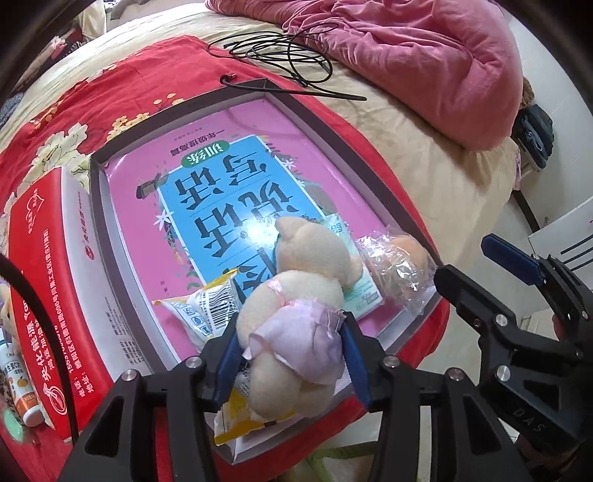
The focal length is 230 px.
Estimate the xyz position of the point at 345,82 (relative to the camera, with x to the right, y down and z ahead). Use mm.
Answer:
(90, -309, 303)

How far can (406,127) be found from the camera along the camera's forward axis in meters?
0.28

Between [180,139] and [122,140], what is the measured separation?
69 mm

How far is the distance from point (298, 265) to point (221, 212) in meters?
0.11

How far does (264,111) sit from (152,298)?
9.01 inches

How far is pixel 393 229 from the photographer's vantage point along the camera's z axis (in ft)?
0.61

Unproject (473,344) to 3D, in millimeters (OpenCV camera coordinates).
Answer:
(773, 366, 708)

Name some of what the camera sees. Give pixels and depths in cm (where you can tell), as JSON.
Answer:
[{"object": "cream plush toy", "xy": [297, 297], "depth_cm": 9.6}, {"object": "pale green packet", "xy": [365, 293], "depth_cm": 15.1}, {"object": "yellow snack packet", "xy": [208, 308], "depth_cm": 12.7}, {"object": "small bottle", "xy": [22, 389]}, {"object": "clear bag", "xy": [400, 263]}, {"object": "grey-rimmed tray", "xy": [108, 260], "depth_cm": 12.8}]

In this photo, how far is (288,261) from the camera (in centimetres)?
10.5

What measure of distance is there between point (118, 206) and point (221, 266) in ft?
0.41

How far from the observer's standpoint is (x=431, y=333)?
0.19 meters

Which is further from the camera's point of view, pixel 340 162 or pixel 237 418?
pixel 340 162

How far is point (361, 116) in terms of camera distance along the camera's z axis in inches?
10.43

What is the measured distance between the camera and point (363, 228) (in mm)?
197

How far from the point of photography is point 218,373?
0.07 metres

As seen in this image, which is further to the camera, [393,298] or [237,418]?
[393,298]

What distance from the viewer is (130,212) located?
0.541 feet

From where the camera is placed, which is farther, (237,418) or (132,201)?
(132,201)
